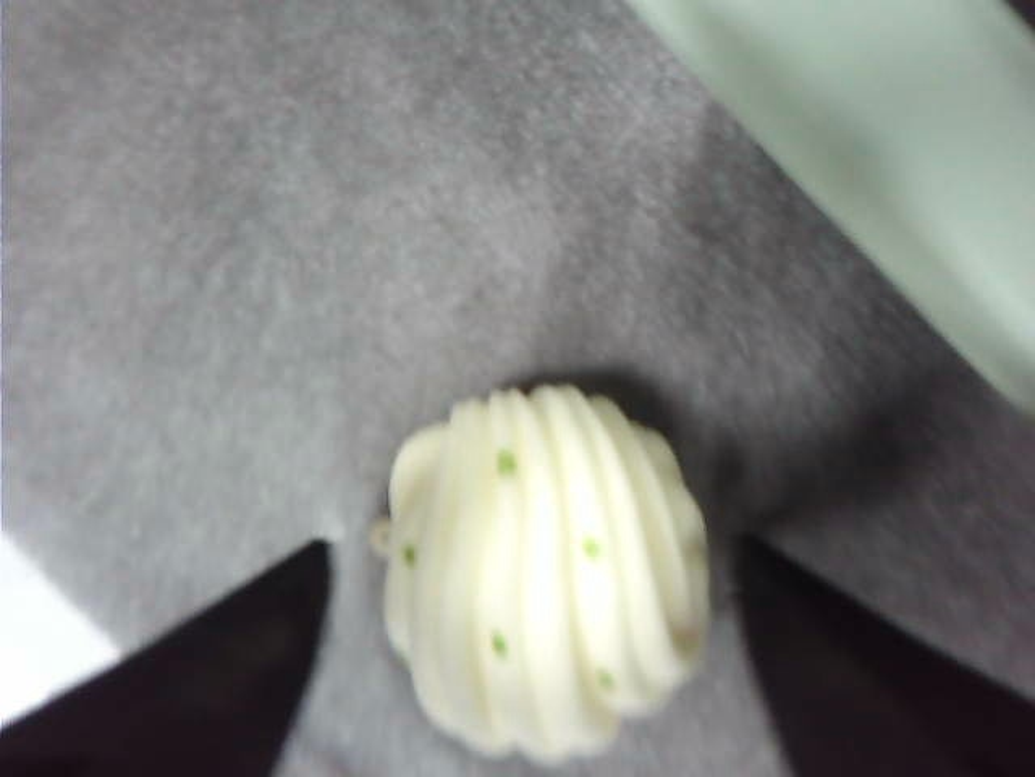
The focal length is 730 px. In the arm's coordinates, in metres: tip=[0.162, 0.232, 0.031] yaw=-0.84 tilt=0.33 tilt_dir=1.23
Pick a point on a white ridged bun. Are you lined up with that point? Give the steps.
White ridged bun: pixel (542, 567)
Going straight down, the gripper lands at: (536, 561)
Error right in the picture ≈ 0.003 m
Error up in the picture ≈ 0.005 m
Picture right, in the arm's axes = (cos(yaw), sin(yaw)) = (cos(-0.84), sin(-0.84)) = (0.667, -0.745)
Picture up, in the arm's axes = (-sin(yaw), cos(yaw)) = (0.745, 0.667)
Move = error right * picture right + error up * picture up = 0.003 * (0.667, -0.745) + 0.005 * (0.745, 0.667) = (0.006, 0.001) m
Target = tip + move = (0.162, 0.232) + (0.006, 0.001) = (0.168, 0.233) m
Length of the move = sqrt(0.006^2 + 0.001^2) = 0.006 m
Lined up (within 0.02 m)? 0.006 < 0.02, so yes
